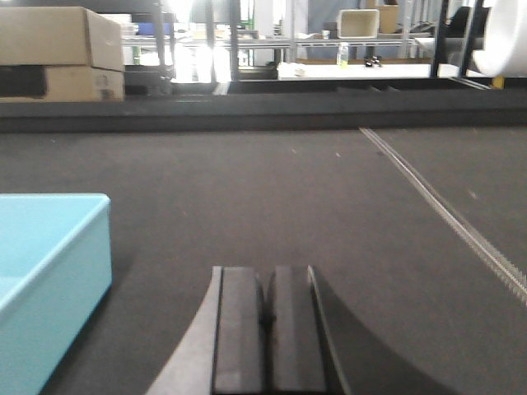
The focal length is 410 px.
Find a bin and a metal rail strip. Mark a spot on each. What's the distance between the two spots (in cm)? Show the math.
Bin: at (41, 272), depth ≈ 30.5 cm
Metal rail strip: at (449, 217), depth ≈ 57.6 cm
Offset across the image ≈ 42.6 cm
Depth offset = 57.6 - 30.5 = 27.1 cm
Total distance = √(offset across the image² + depth offset²) = √(42.6² + 27.1²) = 50.5 cm
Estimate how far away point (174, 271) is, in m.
0.466
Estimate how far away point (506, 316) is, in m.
0.393
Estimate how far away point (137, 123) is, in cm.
100.0
